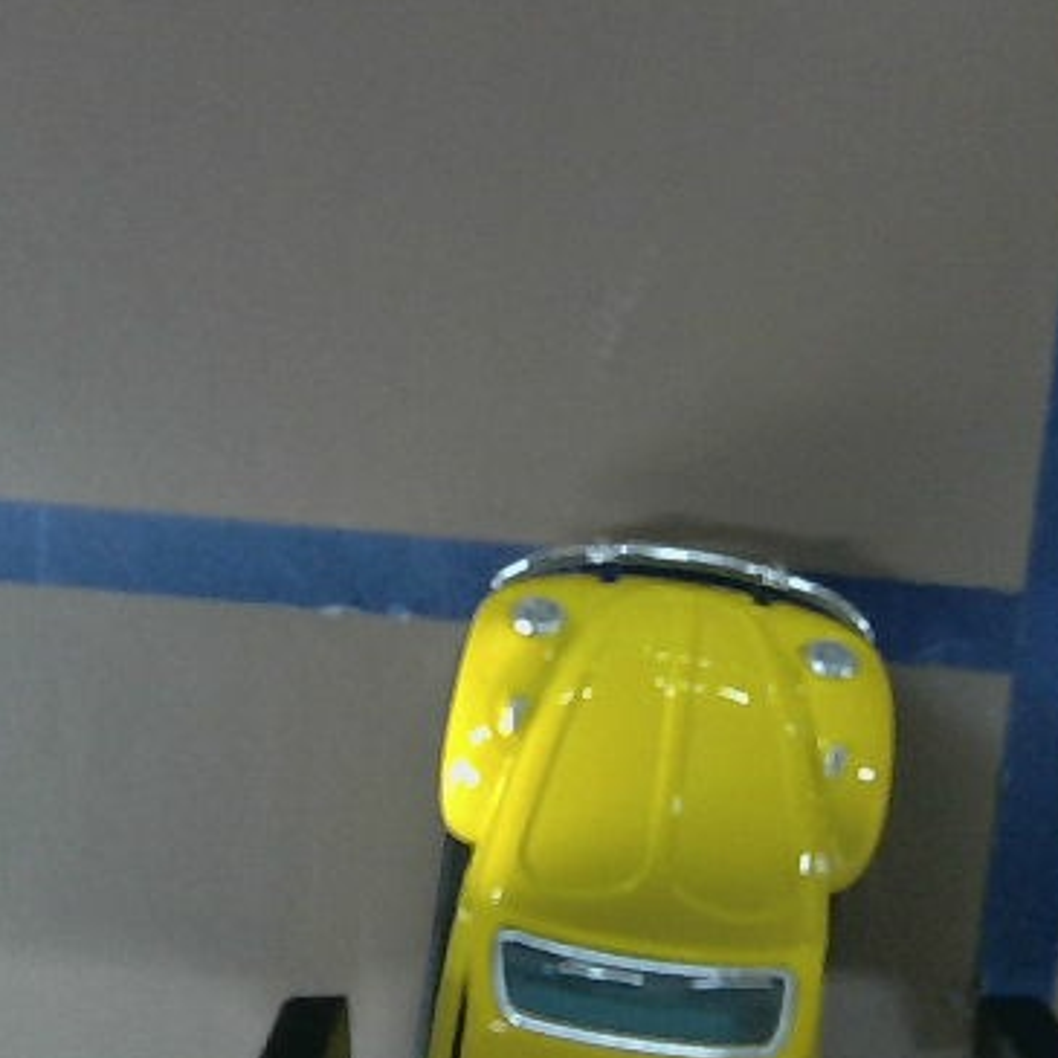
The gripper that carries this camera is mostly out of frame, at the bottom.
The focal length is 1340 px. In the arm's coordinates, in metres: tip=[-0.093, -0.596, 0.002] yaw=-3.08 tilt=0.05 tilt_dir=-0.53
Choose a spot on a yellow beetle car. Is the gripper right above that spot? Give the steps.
Yellow beetle car: at (671, 714)
Going straight down, the gripper lands at: (657, 1055)
Offset right in the picture ≈ 0.001 m
Offset up in the picture ≈ 0.044 m
Picture right, in the arm's axes = (cos(yaw), sin(yaw)) = (cos(-3.08), sin(-3.08)) = (-0.998, -0.062)
Picture up, in the arm's axes = (-sin(yaw), cos(yaw)) = (0.062, -0.998)
Move = offset right × picture right + offset up × picture up = 0.001 × (-0.998, -0.062) + 0.044 × (0.062, -0.998) = (0.002, -0.044) m
Goal = tip + move = (-0.093, -0.596) + (0.002, -0.044) = (-0.091, -0.640) m
Distance to move = √(0.002² + (-0.044)²) = 0.044 m
Lined up (within 0.02 m)? 0.044 ≥ 0.02, so no
